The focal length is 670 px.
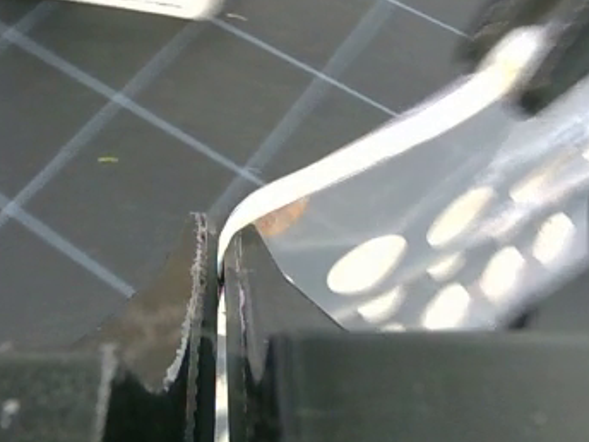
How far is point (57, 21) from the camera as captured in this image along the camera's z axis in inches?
19.35

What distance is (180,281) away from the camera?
104 mm

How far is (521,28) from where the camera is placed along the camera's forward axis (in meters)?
0.14

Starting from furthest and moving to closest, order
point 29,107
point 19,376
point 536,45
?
point 29,107
point 536,45
point 19,376

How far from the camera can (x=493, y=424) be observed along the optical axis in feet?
0.11

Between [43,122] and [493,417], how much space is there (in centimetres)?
45.6

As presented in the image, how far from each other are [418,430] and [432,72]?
49.5cm

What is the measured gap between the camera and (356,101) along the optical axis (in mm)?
482

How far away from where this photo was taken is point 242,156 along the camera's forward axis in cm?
44.9

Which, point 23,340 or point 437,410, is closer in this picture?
point 437,410

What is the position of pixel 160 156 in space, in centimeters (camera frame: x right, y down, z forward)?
(-9.0, -4.3, 44.2)

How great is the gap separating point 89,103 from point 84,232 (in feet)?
0.33

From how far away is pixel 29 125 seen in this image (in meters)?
0.44

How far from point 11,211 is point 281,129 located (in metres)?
0.19

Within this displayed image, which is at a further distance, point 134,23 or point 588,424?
point 134,23

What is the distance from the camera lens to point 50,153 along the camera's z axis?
0.43 meters

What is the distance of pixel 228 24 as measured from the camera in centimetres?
50.7

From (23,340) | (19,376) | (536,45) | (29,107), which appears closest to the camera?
(19,376)

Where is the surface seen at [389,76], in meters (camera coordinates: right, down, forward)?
(0.070, -0.108, 0.498)

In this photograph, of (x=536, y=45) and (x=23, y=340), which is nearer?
(x=536, y=45)

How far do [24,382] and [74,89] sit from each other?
18.21 inches

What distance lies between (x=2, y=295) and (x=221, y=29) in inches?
9.92

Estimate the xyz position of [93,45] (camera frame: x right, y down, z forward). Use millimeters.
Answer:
(-151, -131, 483)
